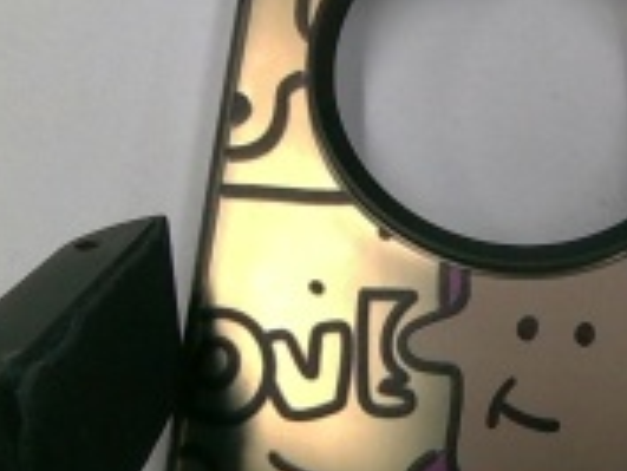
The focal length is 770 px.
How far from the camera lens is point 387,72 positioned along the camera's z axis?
0.116m

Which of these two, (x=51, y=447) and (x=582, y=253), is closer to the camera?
(x=51, y=447)

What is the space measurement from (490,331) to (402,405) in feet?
0.046

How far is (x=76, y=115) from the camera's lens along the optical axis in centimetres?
12.3

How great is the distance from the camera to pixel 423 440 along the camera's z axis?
91mm

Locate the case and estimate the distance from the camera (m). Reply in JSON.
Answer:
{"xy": [518, 263], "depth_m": 0.093}

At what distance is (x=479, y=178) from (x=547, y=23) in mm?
27

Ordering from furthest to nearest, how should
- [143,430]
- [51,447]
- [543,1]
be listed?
[543,1]
[143,430]
[51,447]

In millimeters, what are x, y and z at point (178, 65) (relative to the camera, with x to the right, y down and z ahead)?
(-20, -26, 122)

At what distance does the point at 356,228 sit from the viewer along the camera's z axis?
98 mm

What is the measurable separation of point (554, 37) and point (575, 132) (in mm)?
15

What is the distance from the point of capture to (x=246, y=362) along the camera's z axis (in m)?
0.097

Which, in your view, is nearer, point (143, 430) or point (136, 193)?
point (143, 430)

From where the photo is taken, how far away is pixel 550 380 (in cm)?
8.9

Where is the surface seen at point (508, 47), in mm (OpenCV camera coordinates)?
(29, -28, 113)

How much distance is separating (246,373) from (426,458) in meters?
0.024

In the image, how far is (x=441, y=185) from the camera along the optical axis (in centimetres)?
11.0

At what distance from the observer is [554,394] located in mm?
89
